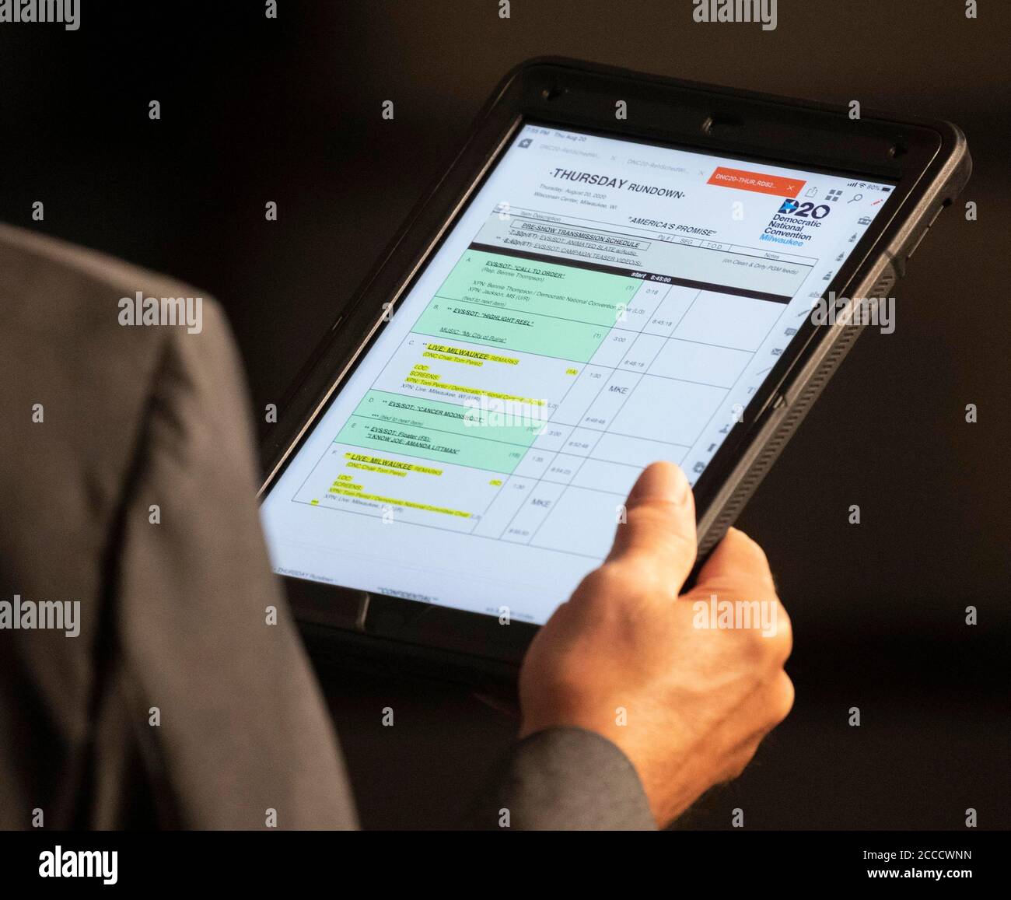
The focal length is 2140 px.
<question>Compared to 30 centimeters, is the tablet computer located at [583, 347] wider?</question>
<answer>no</answer>
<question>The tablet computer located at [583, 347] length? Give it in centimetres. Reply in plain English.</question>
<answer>Physically, the tablet computer located at [583, 347] is about 26.0 centimeters in length.</answer>
